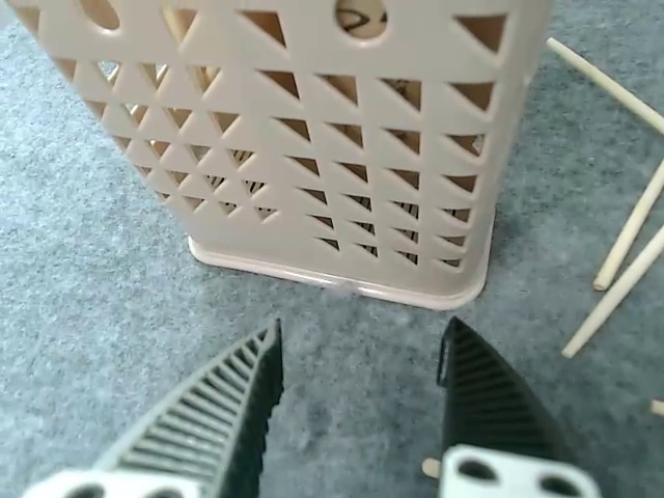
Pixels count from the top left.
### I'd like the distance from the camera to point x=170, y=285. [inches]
About 9.0 inches

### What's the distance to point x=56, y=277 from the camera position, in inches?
About 9.6 inches

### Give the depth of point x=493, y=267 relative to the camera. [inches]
About 8.1 inches

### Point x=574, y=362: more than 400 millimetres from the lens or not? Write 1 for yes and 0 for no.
0

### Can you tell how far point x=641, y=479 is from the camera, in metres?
About 0.156 metres

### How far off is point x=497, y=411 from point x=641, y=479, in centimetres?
About 10.8 centimetres

